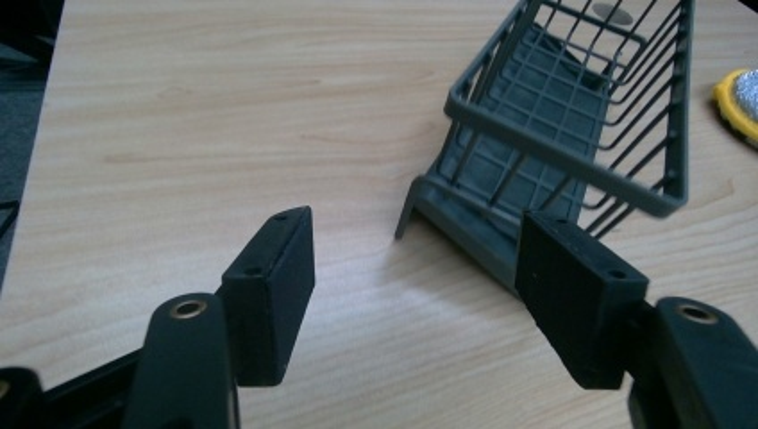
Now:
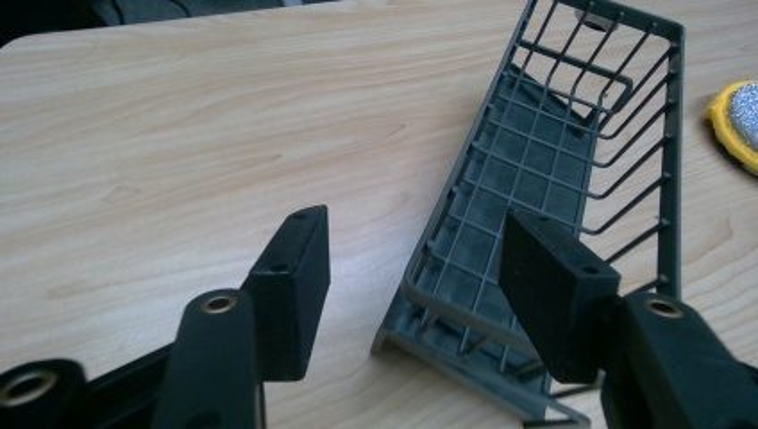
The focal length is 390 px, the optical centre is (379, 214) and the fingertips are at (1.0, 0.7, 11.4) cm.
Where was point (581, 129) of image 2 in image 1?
[591, 93]
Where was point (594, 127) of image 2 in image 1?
[604, 92]
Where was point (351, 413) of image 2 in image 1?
[374, 283]
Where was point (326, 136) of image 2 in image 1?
[361, 72]
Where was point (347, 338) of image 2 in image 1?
[373, 225]
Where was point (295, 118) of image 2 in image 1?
[335, 55]
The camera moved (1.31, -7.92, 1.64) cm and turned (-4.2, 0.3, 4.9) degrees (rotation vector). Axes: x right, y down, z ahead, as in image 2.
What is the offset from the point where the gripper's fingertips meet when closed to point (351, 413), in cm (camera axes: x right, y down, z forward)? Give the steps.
In image 1: (374, 283)
Lens distortion: small
Corrected for the turn = (374, 283) rotated by (4.2, -0.3, -4.9) degrees = (377, 254)
Shift in y = 254 - 413 = -159 px
Pixels from centre = 254 - 214 = 40 px
Depth = (focal length * move down - pixels from centre * move ahead) / shift = (390 * (-7.92) - 40 * 1.64) / (-159) = (-3088.8 - 65.6) / (-159) = -3154.4 / (-159) = 19.8 cm
Right of the camera = (x - centre x) * depth / focal length = (351 - 379) * 19.8 / 390 = -1.4 cm
Down from the camera = (y - centre y) * depth / focal length = (413 - 214) * 19.8 / 390 = 10.1 cm
From the fingertips = (right, down, depth) - fingertips = (-1.4, 10.1, 19.8) - (1.0, 0.7, 11.4) = (-2.4, 9.4, 8.4) cm
Between the fingers? no
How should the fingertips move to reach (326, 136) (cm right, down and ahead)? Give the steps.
In image 1: (361, 72)
Lens distortion: small
Corrected for the turn = (361, 72) rotated by (4.2, -0.3, -4.9) degrees = (345, 41)
Shift in y = 41 - 136 = -95 px
Pixels from centre = 41 - 214 = -173 px
Depth = (focal length * move down - pixels from centre * move ahead) / shift = (390 * (-7.92) - (-173) * 1.64) / (-95) = (-3088.8 - (-283.72)) / (-95) = -2805.08 / (-95) = 29.5 cm
Right of the camera = (x - centre x) * depth / focal length = (326 - 379) * 29.5 / 390 = -4.0 cm
Down from the camera = (y - centre y) * depth / focal length = (136 - 214) * 29.5 / 390 = -5.9 cm
From the fingertips = (right, down, depth) - fingertips = (-4.0, -5.9, 29.5) - (1.0, 0.7, 11.4) = (-5.0, -6.6, 18.1) cm
Between the fingers? no
